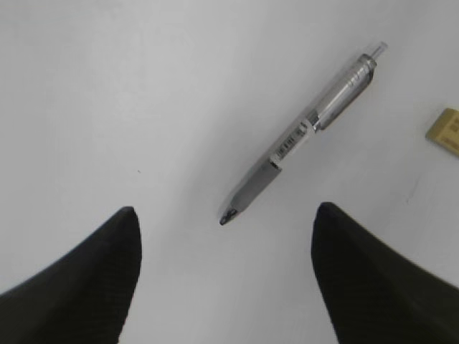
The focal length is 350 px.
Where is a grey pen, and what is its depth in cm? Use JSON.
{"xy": [357, 78], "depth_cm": 19.9}
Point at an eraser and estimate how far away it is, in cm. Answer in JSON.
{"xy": [443, 132], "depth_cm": 20.9}
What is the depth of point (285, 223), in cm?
23.5
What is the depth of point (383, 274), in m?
0.077
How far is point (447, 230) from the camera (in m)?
0.238
